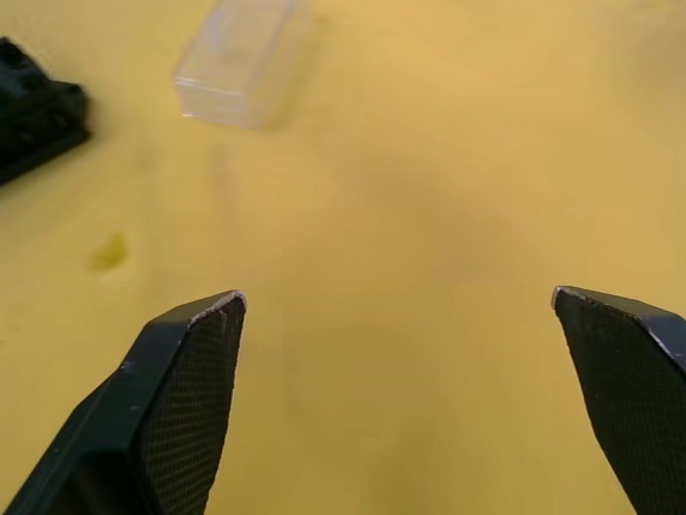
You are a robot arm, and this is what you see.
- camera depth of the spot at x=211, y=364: 8.2 cm.
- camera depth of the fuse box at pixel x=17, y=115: 17.8 cm.
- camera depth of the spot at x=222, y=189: 18.2 cm.
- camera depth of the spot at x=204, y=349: 7.8 cm.
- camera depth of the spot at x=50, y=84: 18.3 cm.
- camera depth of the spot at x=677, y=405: 6.3 cm.
